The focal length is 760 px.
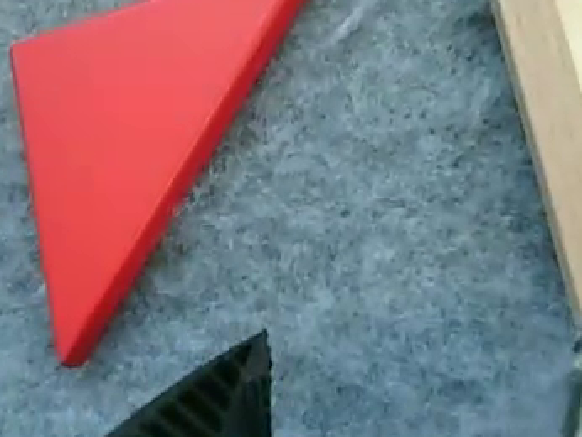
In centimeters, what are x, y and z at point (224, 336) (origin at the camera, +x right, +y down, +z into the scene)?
(-1.3, 2.3, 14.6)

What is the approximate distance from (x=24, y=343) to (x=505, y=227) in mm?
97

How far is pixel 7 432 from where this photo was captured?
0.150 metres

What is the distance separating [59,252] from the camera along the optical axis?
146mm

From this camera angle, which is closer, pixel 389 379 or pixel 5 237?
pixel 389 379

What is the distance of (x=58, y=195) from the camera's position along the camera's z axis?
149 mm

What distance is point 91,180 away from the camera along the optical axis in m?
0.148

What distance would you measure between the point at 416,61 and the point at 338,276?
4.4 cm

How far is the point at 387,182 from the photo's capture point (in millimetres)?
145

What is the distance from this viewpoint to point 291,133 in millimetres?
151

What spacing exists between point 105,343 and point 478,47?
93 millimetres

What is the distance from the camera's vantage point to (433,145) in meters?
0.144

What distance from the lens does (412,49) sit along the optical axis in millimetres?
149

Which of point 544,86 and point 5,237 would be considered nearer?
point 544,86

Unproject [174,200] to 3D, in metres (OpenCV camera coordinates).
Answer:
(-0.022, -0.003, 0.147)

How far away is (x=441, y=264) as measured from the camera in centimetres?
14.0

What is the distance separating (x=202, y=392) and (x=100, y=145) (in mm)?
59

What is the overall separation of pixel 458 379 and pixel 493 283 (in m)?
0.019

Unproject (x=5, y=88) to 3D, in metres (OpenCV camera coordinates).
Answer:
(-0.061, -0.028, 0.166)

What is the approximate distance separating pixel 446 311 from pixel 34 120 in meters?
0.089
